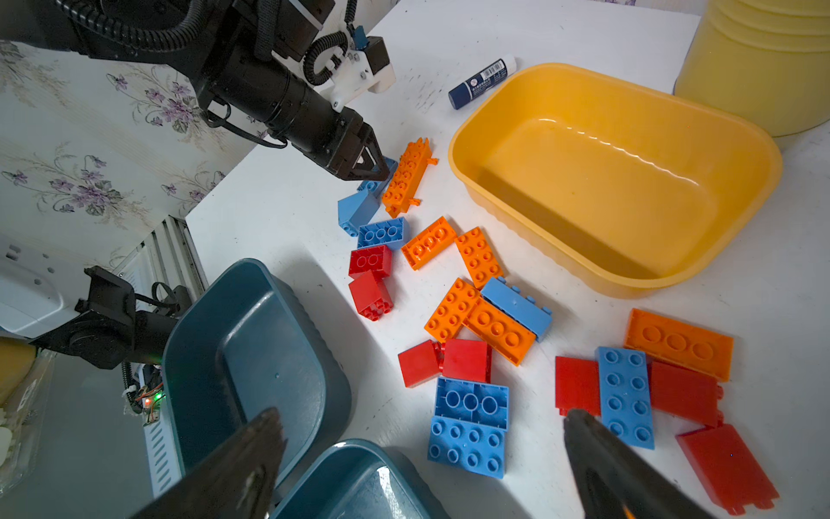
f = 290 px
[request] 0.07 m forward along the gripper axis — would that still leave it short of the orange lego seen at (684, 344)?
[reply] yes
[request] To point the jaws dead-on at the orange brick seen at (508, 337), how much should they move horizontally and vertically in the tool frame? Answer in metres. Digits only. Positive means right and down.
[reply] [0.086, 0.101]
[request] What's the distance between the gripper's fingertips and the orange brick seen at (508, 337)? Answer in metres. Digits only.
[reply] 0.201
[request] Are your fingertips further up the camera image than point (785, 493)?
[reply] yes
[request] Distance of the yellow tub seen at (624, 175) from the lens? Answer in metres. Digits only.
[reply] 0.301
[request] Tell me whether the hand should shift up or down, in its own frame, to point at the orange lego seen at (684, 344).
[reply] down
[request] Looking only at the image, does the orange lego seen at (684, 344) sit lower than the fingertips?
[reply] no
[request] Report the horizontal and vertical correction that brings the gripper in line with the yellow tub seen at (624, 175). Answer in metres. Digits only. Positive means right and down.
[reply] [0.215, -0.022]
